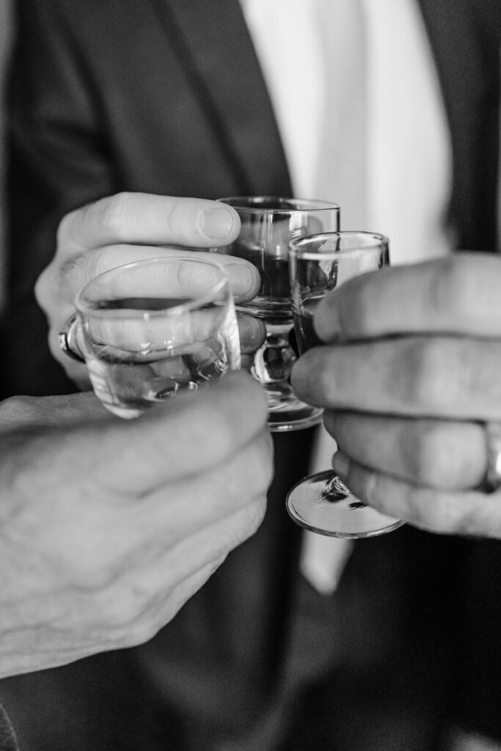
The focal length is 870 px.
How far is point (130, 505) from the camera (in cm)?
23.2
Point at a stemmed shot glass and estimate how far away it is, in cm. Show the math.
Pixel: (307, 292)
Opposite edges: (330, 233), (334, 535)
Apparent size = sqrt((334 - 330)**2 + (535 - 233)**2) = 302 px
Actual size ~ 10.7 cm
Distance from the camera = focal length * actual size / apparent size = 870 * 10.7 / 302 = 30.8 cm
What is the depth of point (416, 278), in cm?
24.1
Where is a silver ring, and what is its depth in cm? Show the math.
Pixel: (70, 340)
Opposite edges: (67, 319), (76, 361)
Apparent size = sqrt((76 - 67)**2 + (361 - 319)**2) = 43 px
Actual size ~ 1.7 cm
Distance from the camera = focal length * actual size / apparent size = 870 * 1.7 / 43 = 34.4 cm
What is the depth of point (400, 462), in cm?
25.3
